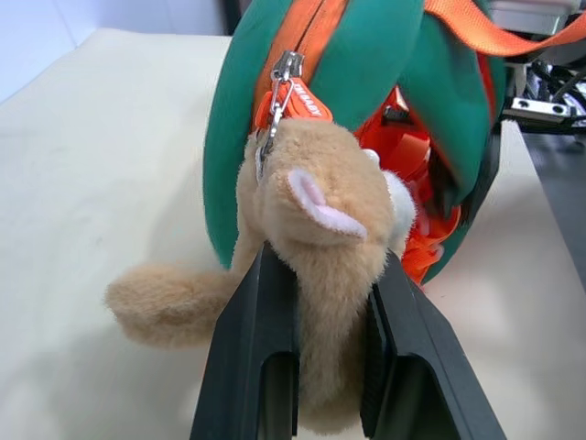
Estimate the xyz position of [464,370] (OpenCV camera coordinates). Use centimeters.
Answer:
(2.9, 2.5, 6.0)

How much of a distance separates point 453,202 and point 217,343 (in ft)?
0.597

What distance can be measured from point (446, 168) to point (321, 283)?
0.156 metres

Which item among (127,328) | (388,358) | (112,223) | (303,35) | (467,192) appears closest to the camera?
(388,358)

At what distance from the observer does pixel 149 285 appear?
0.088 metres

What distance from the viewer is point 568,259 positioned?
29.4cm

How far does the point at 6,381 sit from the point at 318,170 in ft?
0.931

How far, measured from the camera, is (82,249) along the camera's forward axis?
31.5 cm

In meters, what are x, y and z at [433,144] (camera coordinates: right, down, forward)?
(0.073, -0.040, 0.187)

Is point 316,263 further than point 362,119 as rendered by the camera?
No

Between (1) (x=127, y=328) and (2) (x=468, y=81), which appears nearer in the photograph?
(1) (x=127, y=328)

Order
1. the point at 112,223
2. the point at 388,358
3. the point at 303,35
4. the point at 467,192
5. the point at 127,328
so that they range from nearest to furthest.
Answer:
1. the point at 388,358
2. the point at 127,328
3. the point at 303,35
4. the point at 467,192
5. the point at 112,223

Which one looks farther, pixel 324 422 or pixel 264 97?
pixel 264 97

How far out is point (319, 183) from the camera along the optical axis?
68 mm

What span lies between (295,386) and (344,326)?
1.4cm

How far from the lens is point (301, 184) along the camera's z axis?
0.066 m

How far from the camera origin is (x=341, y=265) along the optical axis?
6.5 cm

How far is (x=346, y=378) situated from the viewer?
0.071m

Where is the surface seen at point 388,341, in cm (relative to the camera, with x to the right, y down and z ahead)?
(1.6, 2.1, 6.2)

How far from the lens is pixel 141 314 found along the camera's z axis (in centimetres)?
8.5

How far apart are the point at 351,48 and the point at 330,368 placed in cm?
10.6

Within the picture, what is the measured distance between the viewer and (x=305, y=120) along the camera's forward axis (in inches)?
3.29
